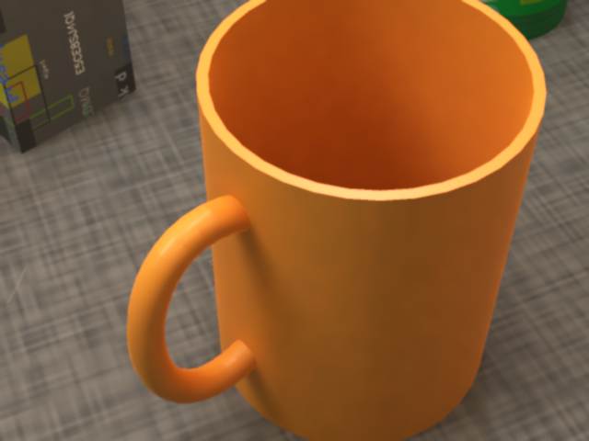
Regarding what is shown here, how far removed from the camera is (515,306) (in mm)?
350

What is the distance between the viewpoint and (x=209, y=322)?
0.345 metres

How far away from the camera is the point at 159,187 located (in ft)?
1.273

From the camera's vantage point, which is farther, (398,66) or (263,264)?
(398,66)

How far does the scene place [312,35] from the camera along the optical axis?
0.977 ft

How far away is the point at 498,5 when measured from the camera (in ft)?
1.422

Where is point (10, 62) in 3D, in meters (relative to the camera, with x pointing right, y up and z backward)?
(-0.105, 0.059, -0.369)

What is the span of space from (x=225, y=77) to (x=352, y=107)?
0.058 metres

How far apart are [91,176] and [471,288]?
18.1cm

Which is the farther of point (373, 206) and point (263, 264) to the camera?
point (263, 264)

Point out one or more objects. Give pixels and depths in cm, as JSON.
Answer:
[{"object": "mug", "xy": [340, 264], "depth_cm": 24.6}]

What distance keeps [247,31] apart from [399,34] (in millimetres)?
49

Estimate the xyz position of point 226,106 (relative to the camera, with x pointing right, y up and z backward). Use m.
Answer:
(-0.020, 0.033, -0.287)

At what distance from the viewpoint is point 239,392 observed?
326 millimetres

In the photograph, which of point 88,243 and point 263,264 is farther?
point 88,243

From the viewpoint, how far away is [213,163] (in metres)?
0.254

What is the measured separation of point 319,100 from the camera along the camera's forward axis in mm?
318

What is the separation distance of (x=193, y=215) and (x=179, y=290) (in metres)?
0.113
